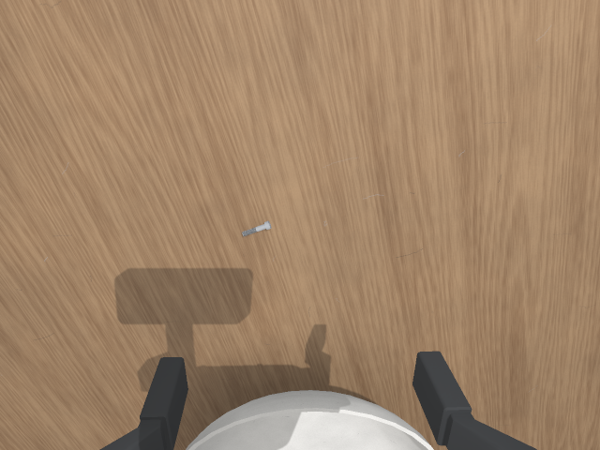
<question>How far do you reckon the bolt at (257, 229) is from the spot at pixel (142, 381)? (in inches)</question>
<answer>6.0 in.</answer>
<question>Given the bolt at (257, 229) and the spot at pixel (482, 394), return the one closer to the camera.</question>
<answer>The bolt at (257, 229).</answer>
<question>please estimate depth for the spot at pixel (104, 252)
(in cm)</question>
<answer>22.8 cm.</answer>
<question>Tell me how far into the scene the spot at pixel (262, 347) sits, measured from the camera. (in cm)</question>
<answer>26.9 cm.</answer>
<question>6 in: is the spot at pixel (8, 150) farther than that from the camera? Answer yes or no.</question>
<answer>Yes.</answer>
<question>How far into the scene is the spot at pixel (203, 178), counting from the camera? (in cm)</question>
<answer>21.1 cm.</answer>
